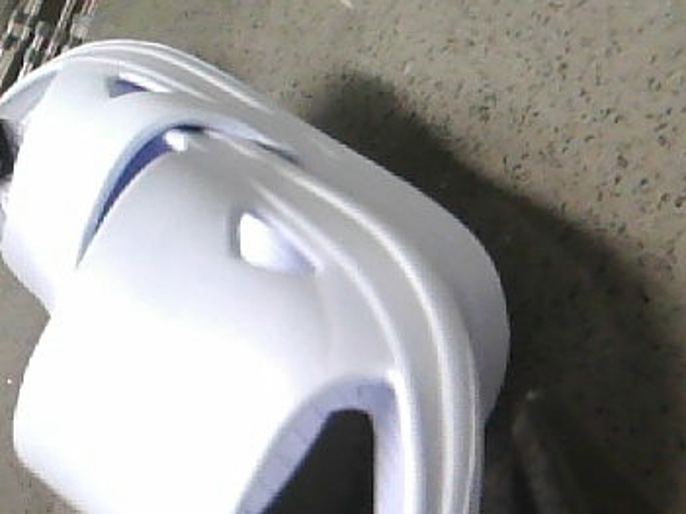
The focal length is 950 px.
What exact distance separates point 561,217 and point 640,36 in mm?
56

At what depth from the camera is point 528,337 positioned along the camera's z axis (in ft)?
0.86

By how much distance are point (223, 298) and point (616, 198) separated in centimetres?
10.6

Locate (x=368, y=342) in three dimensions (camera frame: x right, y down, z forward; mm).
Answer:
(5, 18, 203)

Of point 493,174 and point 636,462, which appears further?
point 493,174

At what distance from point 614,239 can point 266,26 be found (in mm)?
296

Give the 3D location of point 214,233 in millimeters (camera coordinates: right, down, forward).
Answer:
(-31, -6, 237)

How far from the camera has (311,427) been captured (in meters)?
0.21

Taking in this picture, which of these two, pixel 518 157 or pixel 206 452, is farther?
pixel 518 157

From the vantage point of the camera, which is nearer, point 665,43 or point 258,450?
point 258,450

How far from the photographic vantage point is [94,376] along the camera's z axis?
9.81 inches

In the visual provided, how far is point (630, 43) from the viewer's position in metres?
0.26

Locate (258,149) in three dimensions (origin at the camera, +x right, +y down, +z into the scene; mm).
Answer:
(-22, -28, 255)

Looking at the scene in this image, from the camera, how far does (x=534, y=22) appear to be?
0.30 metres

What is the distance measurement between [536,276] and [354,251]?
7.6 centimetres

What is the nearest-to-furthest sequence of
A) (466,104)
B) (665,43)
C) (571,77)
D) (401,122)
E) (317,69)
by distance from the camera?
(665,43) → (571,77) → (466,104) → (401,122) → (317,69)

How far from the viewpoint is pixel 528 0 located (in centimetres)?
31.1

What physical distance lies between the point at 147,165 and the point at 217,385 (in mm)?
73

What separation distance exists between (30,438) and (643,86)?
191mm

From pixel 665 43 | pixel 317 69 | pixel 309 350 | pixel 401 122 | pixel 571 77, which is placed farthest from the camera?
pixel 317 69

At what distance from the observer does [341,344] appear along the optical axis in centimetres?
20.6

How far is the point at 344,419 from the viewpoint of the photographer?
11.0 centimetres

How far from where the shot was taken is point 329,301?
0.697ft
